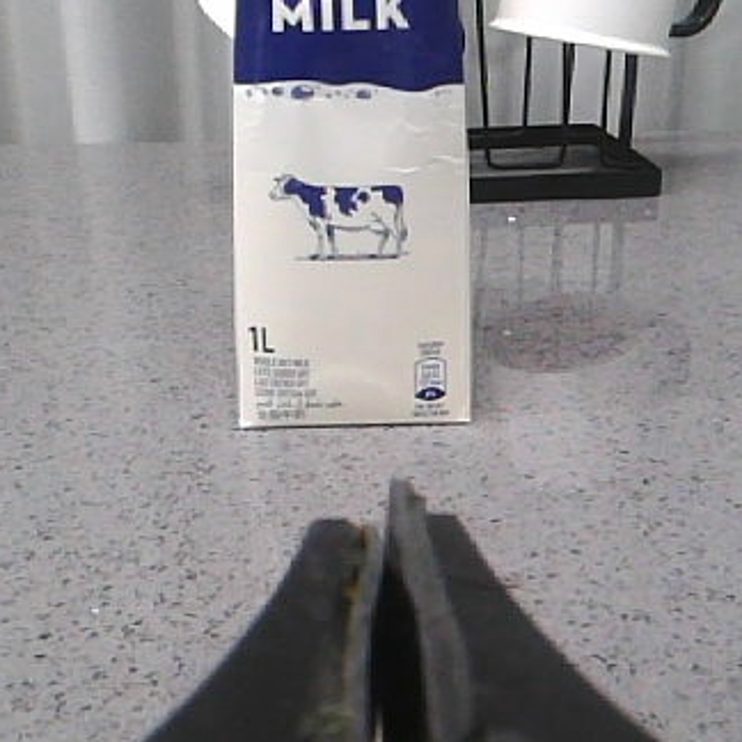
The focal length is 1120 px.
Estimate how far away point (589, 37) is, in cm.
54.6
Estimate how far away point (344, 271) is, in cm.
33.3
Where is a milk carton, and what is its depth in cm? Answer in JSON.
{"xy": [349, 37], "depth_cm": 30.3}
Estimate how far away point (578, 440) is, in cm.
34.9
